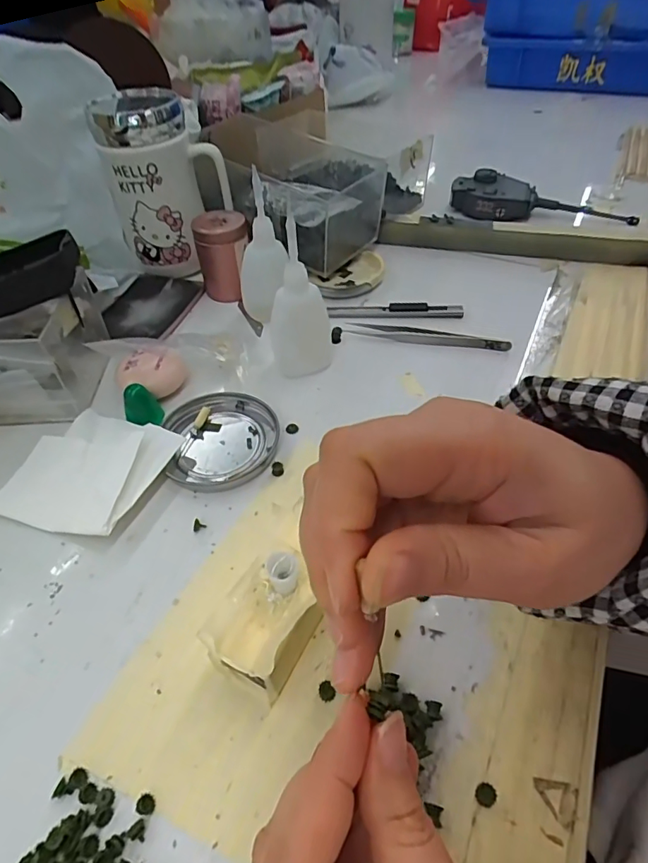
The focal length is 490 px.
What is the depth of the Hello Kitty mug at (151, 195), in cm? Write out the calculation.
Edges: (130, 89), (192, 276)
Physical span across the view ≈ 17.4 cm
Span in the image = √((192 - 130)² + (276 - 89)²) = 197 px
Depth = focal length × physical span / span in the image = 490 × 17.4 / 197 = 43.3 cm
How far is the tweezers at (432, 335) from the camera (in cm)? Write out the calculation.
Edges: (331, 333), (510, 342)
Physical span across the view ≈ 14.1 cm
Span in the image = √((510 - 331)² + (342 - 333)²) = 179 px
Depth = focal length × physical span / span in the image = 490 × 14.1 / 179 = 38.6 cm
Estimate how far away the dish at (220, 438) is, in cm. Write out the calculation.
Edges: (163, 426), (279, 426)
Physical span across the view ≈ 7.7 cm
Span in the image = 279 - 163 = 116 px
Depth = focal length × physical span / span in the image = 490 × 7.7 / 116 = 32.5 cm
